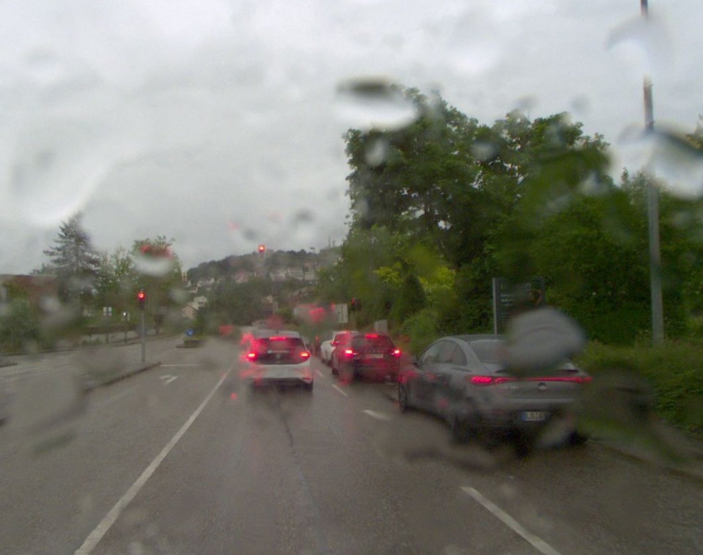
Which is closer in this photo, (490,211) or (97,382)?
(97,382)

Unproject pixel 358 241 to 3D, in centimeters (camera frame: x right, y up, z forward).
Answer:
(25, 345, 6731)

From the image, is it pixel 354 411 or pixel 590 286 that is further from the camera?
pixel 590 286

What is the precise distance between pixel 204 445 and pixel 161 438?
91cm

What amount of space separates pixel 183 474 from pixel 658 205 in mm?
11649

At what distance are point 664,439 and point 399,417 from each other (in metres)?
4.01

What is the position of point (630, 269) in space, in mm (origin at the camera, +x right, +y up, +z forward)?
(5825, 101, 14956)

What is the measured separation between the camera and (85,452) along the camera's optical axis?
7.91 meters

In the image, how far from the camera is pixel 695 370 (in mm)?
9484

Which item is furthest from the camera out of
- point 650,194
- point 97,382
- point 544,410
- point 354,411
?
point 97,382

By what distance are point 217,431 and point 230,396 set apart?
5.04 meters

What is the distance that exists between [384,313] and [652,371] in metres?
32.5

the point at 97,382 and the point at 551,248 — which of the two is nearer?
the point at 551,248

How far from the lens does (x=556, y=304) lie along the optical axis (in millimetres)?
20470

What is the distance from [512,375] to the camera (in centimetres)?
852

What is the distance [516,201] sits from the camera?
80.2 ft

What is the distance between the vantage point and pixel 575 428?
851cm

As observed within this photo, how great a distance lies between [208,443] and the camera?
8.55 m

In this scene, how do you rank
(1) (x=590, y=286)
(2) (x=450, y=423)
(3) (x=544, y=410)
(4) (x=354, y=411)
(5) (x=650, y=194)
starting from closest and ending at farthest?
(3) (x=544, y=410) → (2) (x=450, y=423) → (4) (x=354, y=411) → (5) (x=650, y=194) → (1) (x=590, y=286)

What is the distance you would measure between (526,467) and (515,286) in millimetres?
11304

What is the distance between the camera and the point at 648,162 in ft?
41.4

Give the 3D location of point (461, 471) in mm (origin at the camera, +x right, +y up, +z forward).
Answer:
(1165, -2143, 7236)

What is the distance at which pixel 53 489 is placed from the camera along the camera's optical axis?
5.90 m
